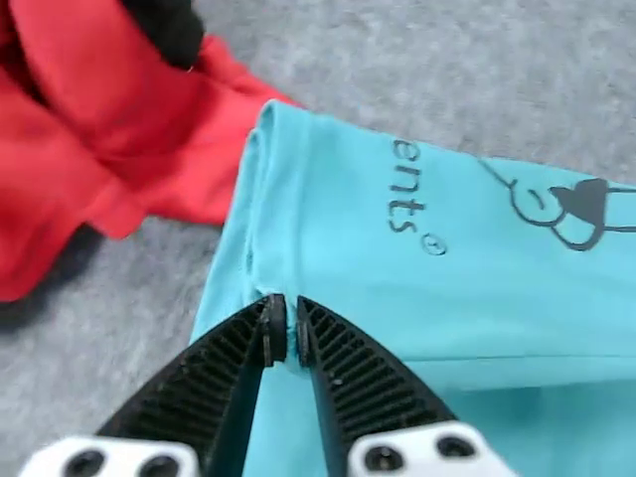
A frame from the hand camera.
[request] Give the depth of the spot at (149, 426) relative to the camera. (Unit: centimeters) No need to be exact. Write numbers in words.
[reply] eight centimetres
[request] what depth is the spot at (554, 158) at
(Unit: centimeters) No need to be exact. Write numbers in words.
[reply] twenty-two centimetres
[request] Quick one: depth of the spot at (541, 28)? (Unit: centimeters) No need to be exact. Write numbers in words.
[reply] twenty-three centimetres
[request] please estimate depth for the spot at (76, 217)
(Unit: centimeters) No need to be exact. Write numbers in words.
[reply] twenty centimetres
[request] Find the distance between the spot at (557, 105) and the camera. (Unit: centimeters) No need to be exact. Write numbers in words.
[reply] twenty-two centimetres
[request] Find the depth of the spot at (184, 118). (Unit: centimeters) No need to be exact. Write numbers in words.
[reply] twenty-one centimetres
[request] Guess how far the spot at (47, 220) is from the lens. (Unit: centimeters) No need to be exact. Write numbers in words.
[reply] nineteen centimetres
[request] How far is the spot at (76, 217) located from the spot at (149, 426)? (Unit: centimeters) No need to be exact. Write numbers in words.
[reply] fourteen centimetres
